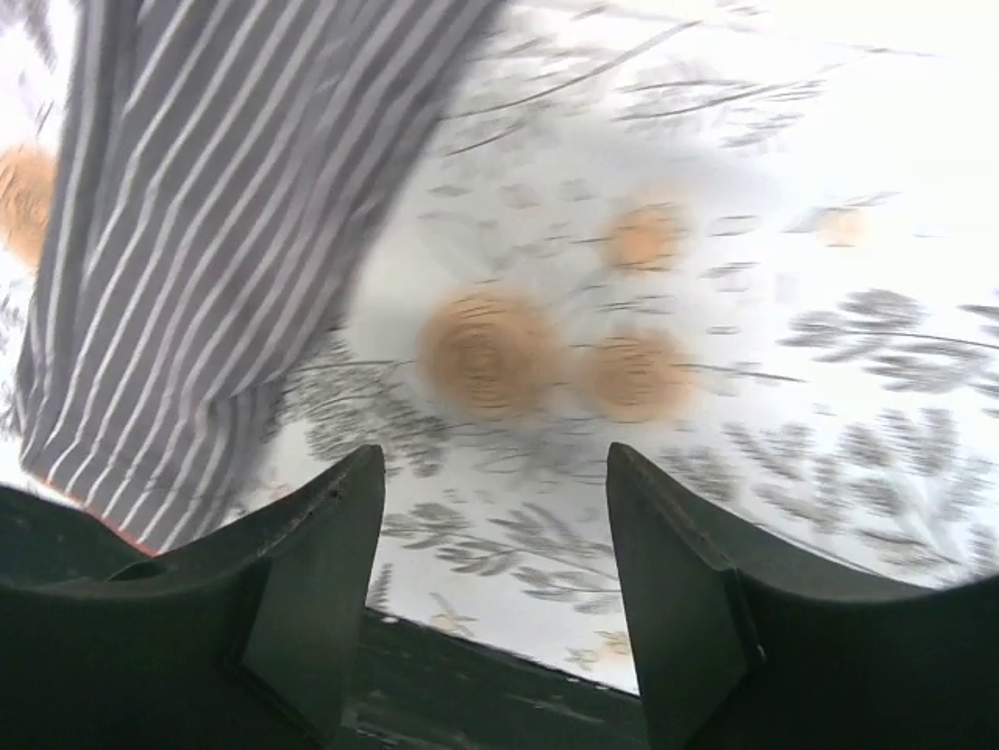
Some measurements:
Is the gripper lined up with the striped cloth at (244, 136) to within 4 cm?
No
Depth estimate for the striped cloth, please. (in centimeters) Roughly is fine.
17 cm
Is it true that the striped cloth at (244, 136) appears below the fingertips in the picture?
No
